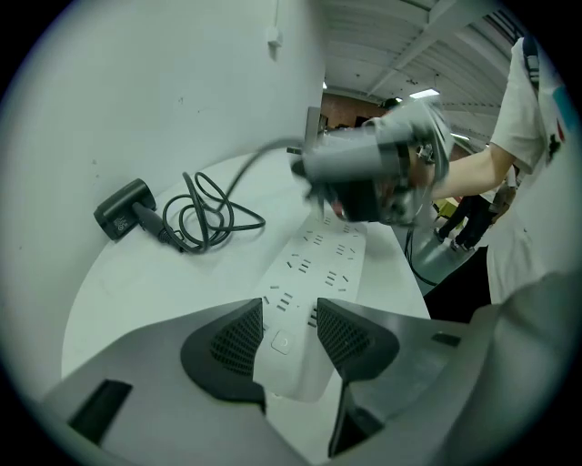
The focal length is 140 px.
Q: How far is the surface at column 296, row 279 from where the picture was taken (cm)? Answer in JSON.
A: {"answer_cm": 12.6}
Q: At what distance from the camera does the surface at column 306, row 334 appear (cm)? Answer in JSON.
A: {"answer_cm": 10.6}
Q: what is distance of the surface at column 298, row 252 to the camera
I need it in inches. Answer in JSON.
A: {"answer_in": 5.4}
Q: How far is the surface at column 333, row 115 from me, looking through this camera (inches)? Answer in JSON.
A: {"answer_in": 122.3}
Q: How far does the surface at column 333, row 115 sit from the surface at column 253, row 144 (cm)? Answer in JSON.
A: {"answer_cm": 413.3}
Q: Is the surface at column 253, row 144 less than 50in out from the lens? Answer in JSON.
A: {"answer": true}
